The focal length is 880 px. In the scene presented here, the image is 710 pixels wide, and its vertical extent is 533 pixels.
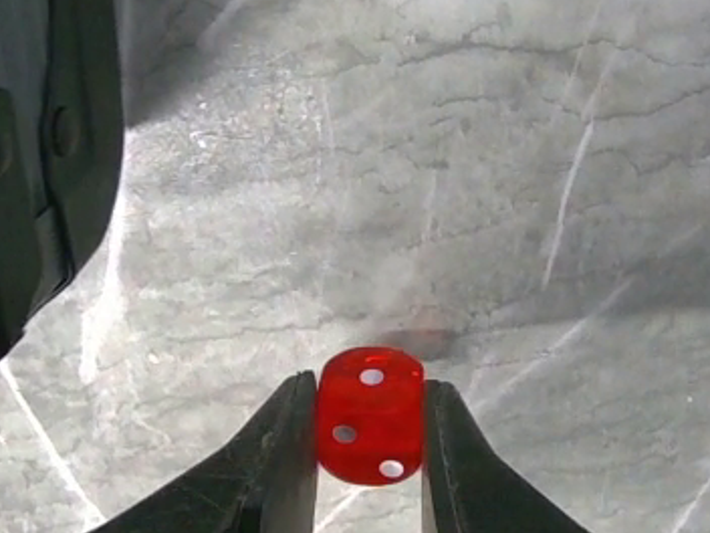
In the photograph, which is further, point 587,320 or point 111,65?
point 587,320

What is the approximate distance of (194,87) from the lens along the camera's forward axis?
0.477ft

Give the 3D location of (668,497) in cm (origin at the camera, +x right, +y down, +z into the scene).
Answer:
(6.6, 4.9, 18.0)

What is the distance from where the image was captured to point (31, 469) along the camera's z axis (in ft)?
0.647

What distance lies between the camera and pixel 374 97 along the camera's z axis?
14.3 cm

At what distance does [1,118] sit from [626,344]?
0.115m

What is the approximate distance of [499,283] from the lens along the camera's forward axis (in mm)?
158

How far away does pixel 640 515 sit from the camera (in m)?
0.183

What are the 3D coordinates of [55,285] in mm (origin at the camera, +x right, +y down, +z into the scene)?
(-37, 2, 111)

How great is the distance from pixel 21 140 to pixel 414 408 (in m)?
0.068

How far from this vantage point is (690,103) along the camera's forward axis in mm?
136

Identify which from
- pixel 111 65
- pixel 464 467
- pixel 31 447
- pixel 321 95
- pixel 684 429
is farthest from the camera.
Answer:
pixel 31 447

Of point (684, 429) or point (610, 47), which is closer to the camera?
point (610, 47)

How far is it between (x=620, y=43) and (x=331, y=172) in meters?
0.051

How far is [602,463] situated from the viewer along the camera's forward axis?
6.97 inches

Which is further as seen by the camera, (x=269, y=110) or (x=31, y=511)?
(x=31, y=511)

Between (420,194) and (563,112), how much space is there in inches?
1.09

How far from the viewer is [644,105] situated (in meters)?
0.137

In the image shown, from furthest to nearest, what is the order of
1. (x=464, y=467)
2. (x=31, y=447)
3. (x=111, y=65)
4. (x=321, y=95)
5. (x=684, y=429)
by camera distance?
(x=31, y=447) → (x=684, y=429) → (x=321, y=95) → (x=111, y=65) → (x=464, y=467)

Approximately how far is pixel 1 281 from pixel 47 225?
1.3 cm

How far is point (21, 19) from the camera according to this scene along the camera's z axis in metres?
0.096

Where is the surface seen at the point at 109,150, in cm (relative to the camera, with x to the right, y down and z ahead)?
(-3.3, -1.6, 12.1)

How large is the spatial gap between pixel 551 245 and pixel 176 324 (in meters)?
0.073
